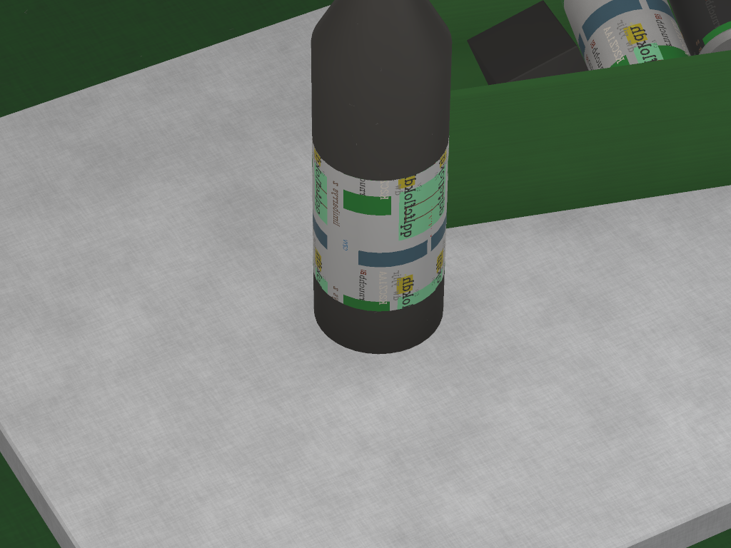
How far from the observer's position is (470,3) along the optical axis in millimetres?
2155

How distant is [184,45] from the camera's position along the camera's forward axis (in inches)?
124.80

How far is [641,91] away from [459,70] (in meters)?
0.207

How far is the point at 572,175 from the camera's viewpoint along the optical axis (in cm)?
202.7

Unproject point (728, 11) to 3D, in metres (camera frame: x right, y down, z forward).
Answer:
(0.252, -0.183, 2.023)

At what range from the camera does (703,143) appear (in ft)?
6.674

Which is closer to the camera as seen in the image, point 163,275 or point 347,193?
point 347,193

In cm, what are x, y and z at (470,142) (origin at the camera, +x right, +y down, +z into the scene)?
(7.1, -9.0, 198.3)

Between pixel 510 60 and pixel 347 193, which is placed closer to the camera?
pixel 347 193

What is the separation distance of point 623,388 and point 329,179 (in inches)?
9.66

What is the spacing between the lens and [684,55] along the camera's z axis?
6.638ft

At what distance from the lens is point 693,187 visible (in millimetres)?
2061

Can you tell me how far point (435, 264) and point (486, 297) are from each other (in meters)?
0.082

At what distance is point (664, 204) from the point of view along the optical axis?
2.053 metres

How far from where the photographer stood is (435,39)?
70.65 inches

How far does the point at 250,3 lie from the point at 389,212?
55.05 inches

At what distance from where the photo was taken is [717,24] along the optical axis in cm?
202.1

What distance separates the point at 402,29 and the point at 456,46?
401mm

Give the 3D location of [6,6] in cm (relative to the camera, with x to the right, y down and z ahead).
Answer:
(-39.7, -29.5, 321.7)

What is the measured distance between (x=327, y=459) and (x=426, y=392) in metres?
0.089

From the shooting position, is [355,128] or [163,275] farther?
[163,275]
